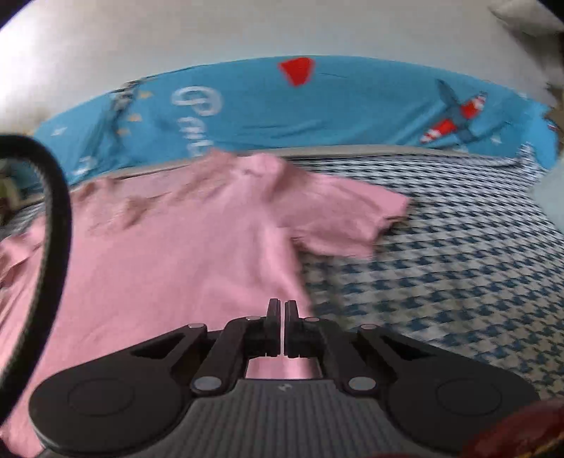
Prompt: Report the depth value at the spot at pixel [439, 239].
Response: 11.2 inches

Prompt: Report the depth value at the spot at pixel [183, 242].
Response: 12.6 inches

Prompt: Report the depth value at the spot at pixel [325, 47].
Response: 15.5 inches

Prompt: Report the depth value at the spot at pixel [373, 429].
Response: 1.6 inches

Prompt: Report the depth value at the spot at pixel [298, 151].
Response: 17.1 inches

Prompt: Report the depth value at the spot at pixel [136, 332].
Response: 9.1 inches

